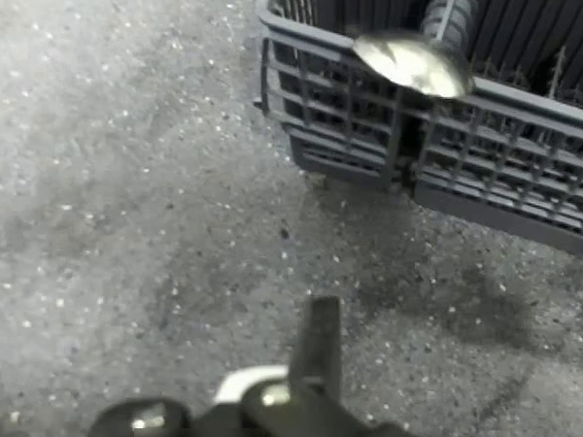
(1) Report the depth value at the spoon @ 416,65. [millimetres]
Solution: 200 millimetres
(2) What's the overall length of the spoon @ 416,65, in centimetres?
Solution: 3.6 centimetres
